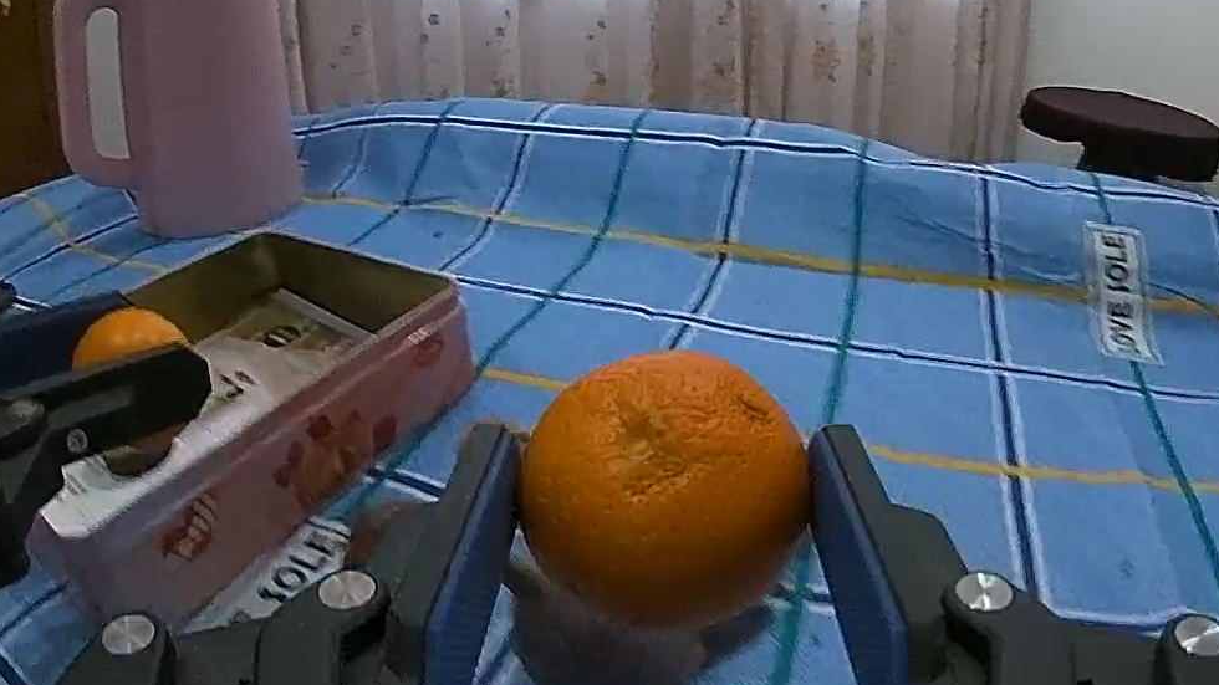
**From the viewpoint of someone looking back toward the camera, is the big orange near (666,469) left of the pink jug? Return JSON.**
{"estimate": "yes"}

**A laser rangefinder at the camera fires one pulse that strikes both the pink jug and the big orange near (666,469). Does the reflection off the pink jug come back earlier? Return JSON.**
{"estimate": "no"}

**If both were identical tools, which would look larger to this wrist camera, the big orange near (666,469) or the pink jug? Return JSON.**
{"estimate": "the big orange"}

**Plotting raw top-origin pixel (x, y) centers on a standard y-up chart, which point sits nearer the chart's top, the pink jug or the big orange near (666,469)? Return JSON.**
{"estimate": "the big orange"}

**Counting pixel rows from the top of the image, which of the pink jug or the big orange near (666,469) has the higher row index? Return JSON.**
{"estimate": "the big orange"}

